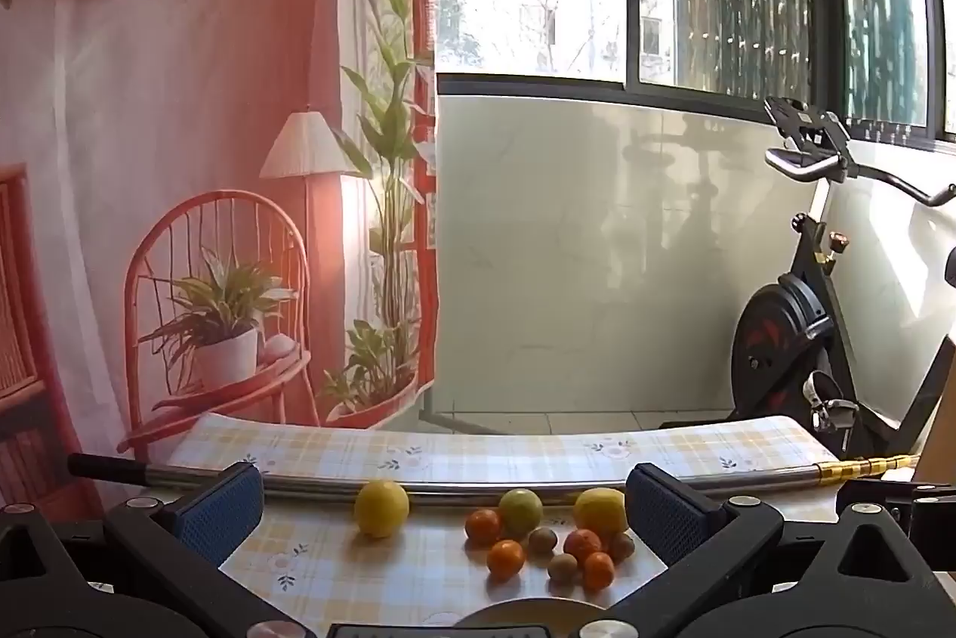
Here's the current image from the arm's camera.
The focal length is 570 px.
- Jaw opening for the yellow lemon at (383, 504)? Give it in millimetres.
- The real-world width of the yellow lemon at (383, 504) is close to 56 mm.
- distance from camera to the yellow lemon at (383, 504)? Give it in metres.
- The camera sees the yellow lemon at (383, 504) at a depth of 0.550 m.
